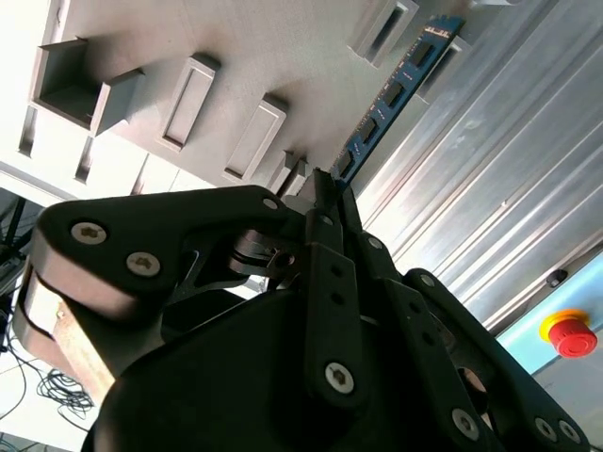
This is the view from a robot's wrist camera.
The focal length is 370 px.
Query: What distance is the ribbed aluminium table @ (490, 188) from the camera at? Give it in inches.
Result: 10.5
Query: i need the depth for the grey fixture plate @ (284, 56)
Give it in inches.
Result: 8.6
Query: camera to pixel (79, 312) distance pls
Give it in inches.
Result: 2.8
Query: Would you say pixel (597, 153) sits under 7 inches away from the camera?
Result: no
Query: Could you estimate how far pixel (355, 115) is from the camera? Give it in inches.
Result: 9.3
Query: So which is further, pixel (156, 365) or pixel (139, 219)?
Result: pixel (139, 219)
